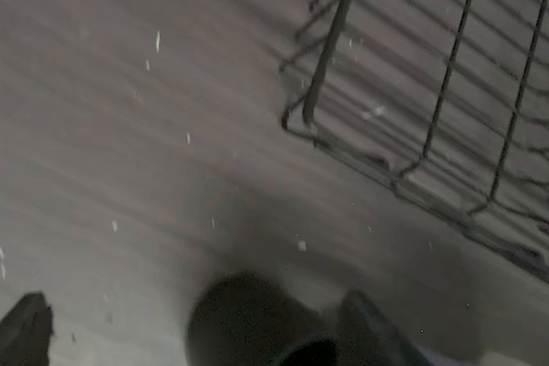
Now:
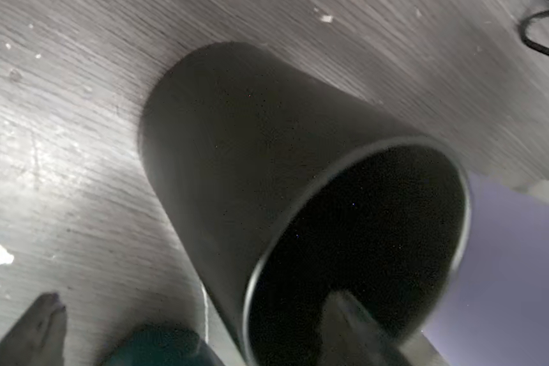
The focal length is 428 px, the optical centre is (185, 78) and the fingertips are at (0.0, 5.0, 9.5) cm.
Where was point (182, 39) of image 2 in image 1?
[206, 277]
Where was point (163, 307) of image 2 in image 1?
out of view
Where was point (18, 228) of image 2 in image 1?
out of view
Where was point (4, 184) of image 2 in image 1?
out of view
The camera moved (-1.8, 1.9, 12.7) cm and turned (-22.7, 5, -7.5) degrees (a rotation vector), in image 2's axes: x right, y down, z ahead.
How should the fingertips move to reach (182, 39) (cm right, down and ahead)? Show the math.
In image 1: (206, 277)
Lens distortion: small, but non-square pixels can throw off triangulation
Estimated depth ~ 17.3 cm
Right of the camera = (x - centre x) * depth / focal length = (182 - 185) * 17.3 / 428 = -0.1 cm
Down from the camera = (y - centre y) * depth / focal length = (39 - 78) * 17.3 / 428 = -1.6 cm
From the fingertips = (right, down, depth) - fingertips = (-0.1, -1.6, 17.3) - (0.0, 5.0, 9.5) = (-0.1, -6.6, 7.8) cm
Between the fingers? no
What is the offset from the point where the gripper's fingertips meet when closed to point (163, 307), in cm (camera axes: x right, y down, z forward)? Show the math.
In image 1: out of view, so can't triangulate
Estimated depth ~ 21.5 cm
Right of the camera ~ -1.1 cm
Down from the camera ~ 10.8 cm
From the fingertips = (right, down, depth) - fingertips = (-1.1, 10.8, 21.5) - (0.0, 5.0, 9.5) = (-1.1, 5.8, 12.0) cm
Between the fingers? no
